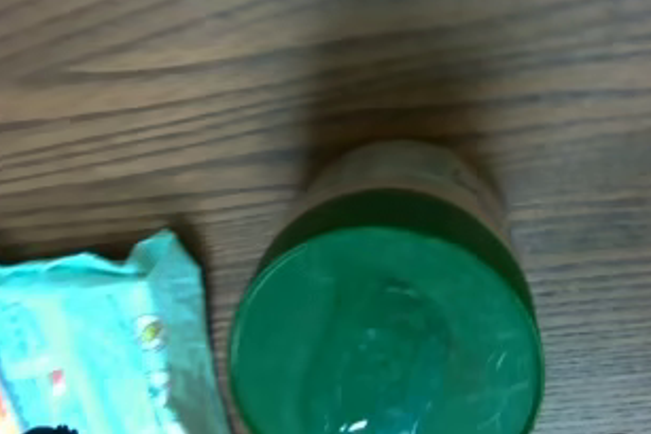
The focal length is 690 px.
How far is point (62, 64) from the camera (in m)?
0.219
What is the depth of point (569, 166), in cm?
20.5
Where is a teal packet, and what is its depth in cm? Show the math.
Position in the image: (90, 320)
Endpoints: (21, 421), (213, 373)
Size in the image = √((213 - 21)² + (421 - 373)²) = 198 px
Actual size ≈ 6.7 cm
Distance from the camera = focal length · actual size / size in the image = 690 · 6.7 / 198 = 23.3 cm
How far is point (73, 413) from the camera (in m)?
0.229
